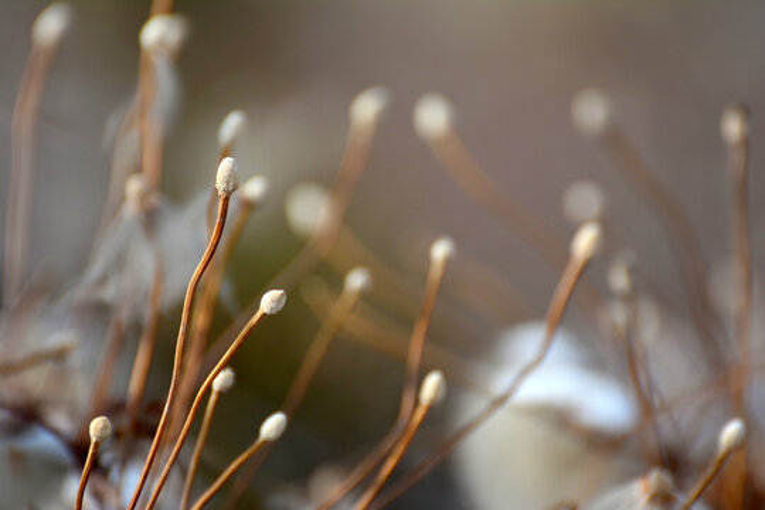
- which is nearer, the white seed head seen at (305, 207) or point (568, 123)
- the white seed head seen at (305, 207)
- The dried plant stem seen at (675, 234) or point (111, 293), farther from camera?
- the dried plant stem seen at (675, 234)
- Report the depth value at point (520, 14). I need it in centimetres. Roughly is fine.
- 23 centimeters
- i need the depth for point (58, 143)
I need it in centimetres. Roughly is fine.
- 16 centimeters
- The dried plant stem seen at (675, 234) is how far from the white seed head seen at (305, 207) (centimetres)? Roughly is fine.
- 8 centimeters
